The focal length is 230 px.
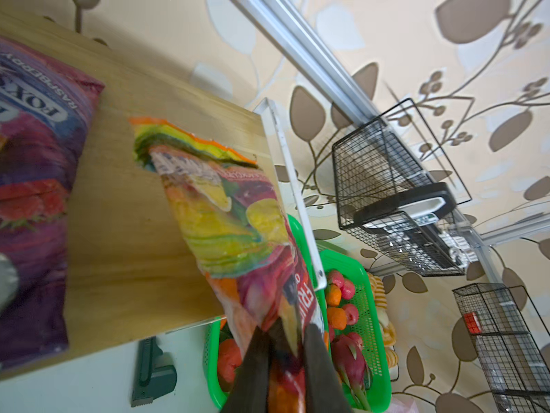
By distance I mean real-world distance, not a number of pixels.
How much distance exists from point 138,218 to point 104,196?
0.020m

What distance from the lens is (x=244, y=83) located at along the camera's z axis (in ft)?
1.084

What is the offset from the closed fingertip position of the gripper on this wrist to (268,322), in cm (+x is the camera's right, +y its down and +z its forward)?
(-0.7, -1.4, -1.6)

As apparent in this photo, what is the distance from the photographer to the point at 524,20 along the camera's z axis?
0.854 ft

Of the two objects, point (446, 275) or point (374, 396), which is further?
point (374, 396)

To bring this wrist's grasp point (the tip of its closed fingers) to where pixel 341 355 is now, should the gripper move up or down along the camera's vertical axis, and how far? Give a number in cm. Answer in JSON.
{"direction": "down", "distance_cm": 30.8}

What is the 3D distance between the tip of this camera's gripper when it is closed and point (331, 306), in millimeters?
646

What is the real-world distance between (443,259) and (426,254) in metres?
0.033

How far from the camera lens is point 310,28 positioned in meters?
0.265

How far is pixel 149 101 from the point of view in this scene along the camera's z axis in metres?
0.185

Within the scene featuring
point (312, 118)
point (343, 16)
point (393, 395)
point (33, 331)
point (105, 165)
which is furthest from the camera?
point (393, 395)

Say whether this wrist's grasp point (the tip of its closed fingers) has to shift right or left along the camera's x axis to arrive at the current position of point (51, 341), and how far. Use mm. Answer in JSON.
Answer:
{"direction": "left", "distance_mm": 88}

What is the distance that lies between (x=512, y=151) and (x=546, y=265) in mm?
442

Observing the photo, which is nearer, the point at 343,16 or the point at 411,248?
the point at 343,16

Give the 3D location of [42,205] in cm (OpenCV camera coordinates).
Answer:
(-9.7, 0.0, 10.1)

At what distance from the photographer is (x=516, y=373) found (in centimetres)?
55.3

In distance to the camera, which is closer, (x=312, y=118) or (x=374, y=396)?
(x=312, y=118)

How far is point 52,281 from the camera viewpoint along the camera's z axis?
3.84 inches

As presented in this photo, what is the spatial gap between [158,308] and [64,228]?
0.190 feet

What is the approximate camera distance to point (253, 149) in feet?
0.816

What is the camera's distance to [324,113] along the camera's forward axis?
367 mm

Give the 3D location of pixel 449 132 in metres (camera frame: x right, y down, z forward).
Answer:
(0.313, -0.124, 0.393)

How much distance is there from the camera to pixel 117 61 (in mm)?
181

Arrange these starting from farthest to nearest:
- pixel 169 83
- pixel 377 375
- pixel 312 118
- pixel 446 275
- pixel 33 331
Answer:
1. pixel 377 375
2. pixel 446 275
3. pixel 312 118
4. pixel 169 83
5. pixel 33 331

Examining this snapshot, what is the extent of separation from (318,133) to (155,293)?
1.136 feet

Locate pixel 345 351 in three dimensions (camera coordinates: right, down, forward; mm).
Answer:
(185, 350, 586)
